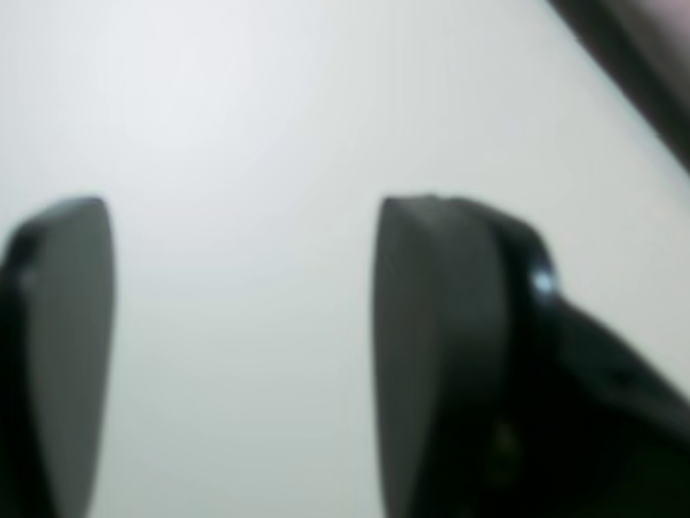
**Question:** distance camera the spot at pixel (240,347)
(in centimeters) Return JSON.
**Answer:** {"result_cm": 22.4}

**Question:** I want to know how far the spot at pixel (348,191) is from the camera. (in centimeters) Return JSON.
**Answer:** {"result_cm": 24.6}

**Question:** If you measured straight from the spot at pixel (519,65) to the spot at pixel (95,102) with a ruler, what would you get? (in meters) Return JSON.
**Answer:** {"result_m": 0.138}

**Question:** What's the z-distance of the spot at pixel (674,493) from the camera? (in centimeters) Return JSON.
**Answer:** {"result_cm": 7.1}

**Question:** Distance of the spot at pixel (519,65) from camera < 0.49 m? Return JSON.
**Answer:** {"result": true}

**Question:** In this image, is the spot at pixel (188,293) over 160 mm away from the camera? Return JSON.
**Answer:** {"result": true}

